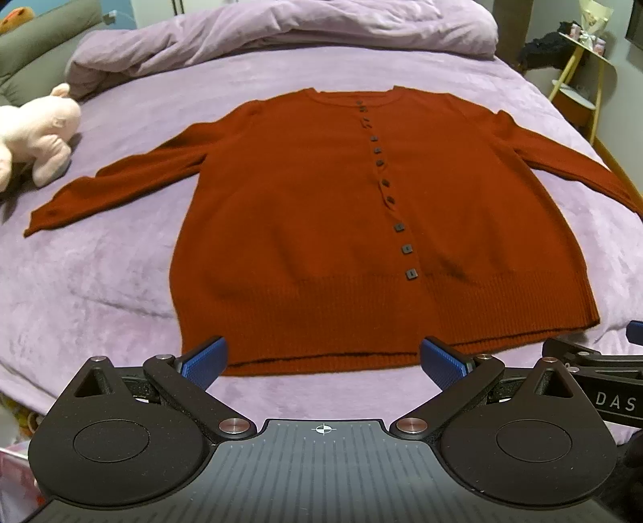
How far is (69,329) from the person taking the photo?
25.7cm

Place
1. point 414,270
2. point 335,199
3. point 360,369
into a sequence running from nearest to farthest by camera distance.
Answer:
point 360,369, point 414,270, point 335,199

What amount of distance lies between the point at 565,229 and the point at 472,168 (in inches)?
6.03

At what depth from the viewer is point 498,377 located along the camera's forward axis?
0.259ft

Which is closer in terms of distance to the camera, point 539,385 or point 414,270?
point 539,385

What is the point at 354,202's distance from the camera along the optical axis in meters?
0.323

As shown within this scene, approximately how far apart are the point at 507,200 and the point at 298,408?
337 mm

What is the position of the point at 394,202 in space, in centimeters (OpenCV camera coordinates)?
(7.9, -7.1, 32.1)

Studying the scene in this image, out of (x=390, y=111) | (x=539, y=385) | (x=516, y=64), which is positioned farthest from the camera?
(x=516, y=64)

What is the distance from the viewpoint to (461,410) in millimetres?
66

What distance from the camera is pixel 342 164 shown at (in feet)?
1.194

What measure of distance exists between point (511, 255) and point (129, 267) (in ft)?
1.410

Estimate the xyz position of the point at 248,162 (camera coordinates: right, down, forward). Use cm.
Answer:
(-9.9, -13.9, 37.6)

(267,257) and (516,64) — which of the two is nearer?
(267,257)

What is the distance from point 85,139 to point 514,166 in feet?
2.978

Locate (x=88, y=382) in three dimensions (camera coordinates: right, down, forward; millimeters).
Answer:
(-75, 37, 69)

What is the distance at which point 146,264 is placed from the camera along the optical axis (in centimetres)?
30.2

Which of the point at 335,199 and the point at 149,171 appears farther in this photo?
the point at 149,171

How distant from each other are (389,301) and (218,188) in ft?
0.801

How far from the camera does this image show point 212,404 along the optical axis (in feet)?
0.226

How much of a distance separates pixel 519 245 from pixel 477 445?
304 mm

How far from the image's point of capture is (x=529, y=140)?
1.361 feet

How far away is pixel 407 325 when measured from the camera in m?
0.247
